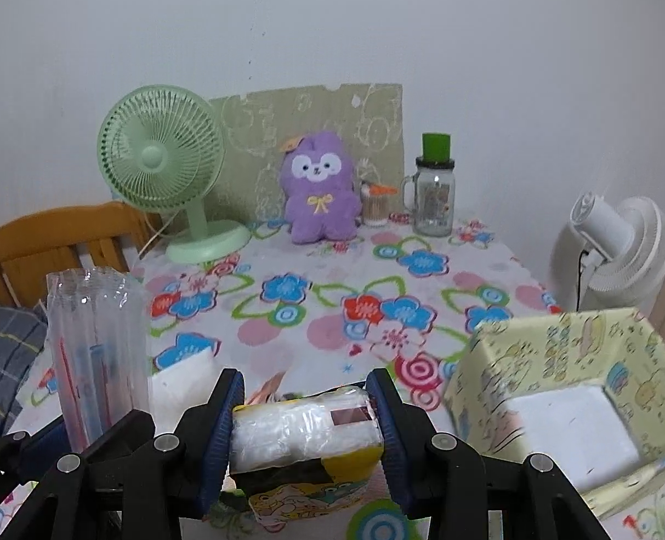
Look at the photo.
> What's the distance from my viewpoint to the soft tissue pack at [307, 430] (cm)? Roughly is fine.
Approximately 9 centimetres.
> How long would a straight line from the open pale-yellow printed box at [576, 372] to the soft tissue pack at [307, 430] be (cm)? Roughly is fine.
Approximately 29 centimetres.
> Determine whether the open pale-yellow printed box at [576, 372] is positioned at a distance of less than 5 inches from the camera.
Nope.
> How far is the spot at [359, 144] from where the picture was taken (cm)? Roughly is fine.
Approximately 67 centimetres.
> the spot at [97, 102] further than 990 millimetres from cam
Nope.
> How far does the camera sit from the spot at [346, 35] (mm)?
Approximately 554 millimetres.
